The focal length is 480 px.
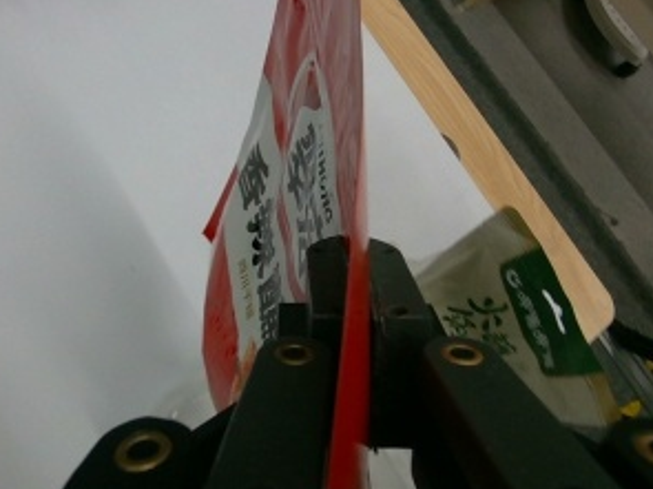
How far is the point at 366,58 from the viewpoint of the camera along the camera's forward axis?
50.0 centimetres

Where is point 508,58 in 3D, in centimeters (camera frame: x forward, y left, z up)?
(154.8, -57.5, 59.2)

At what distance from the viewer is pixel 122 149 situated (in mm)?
379

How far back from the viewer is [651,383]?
1.274m

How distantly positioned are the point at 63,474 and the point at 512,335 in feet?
0.968

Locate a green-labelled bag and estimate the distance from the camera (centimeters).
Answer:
[514, 306], 30.2 centimeters

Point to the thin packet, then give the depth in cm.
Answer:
[304,222], 13.5 cm

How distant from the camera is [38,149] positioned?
0.355 meters

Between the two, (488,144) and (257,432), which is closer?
(257,432)

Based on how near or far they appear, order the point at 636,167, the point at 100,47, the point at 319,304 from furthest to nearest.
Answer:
the point at 636,167
the point at 100,47
the point at 319,304

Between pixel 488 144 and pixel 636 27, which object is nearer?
pixel 488 144

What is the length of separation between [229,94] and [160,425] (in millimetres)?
409

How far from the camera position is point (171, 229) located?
37.0 centimetres

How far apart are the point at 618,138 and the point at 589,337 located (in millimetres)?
1351

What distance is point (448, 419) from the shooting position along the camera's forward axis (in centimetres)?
6.2

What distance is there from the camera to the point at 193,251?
0.371m

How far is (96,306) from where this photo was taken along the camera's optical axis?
33.2 cm

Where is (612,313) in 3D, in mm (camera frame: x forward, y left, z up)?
(522, -303, -73)

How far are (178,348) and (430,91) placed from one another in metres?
0.389
